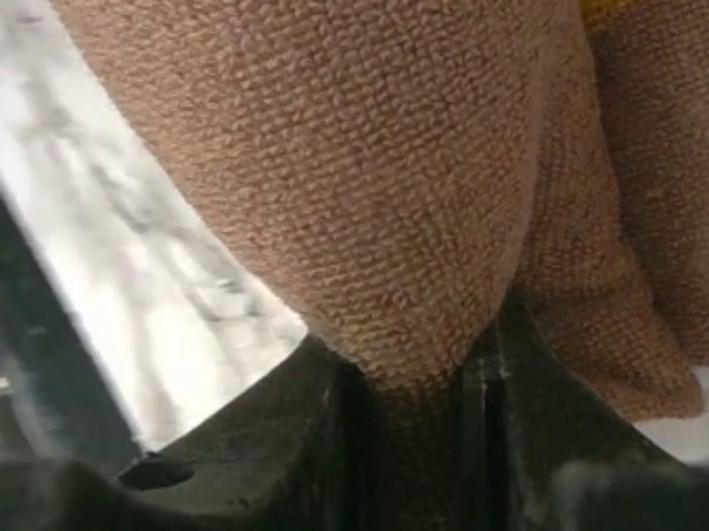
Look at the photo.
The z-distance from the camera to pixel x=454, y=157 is 0.098 metres.
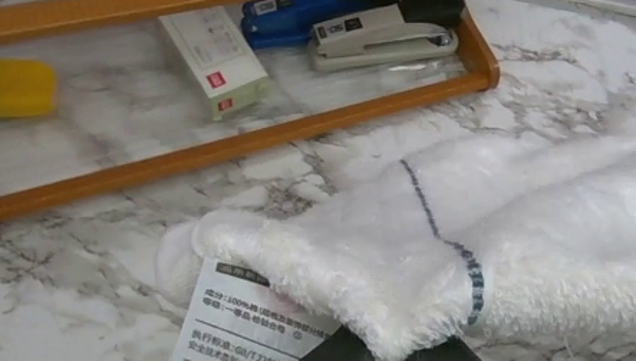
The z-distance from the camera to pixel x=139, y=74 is 0.592 metres.
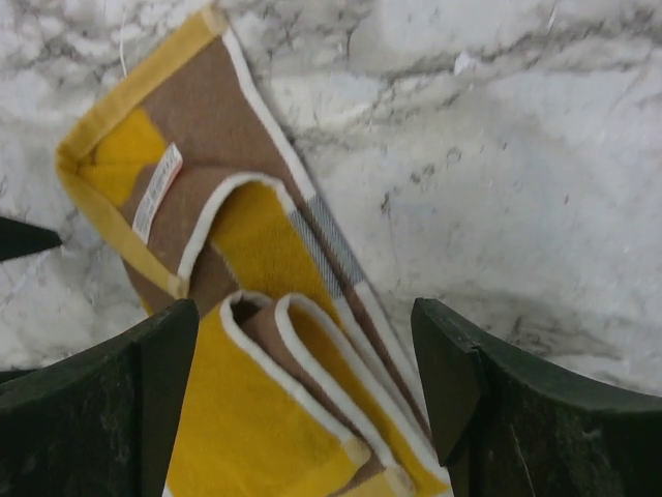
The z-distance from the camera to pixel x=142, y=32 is 0.249 metres.
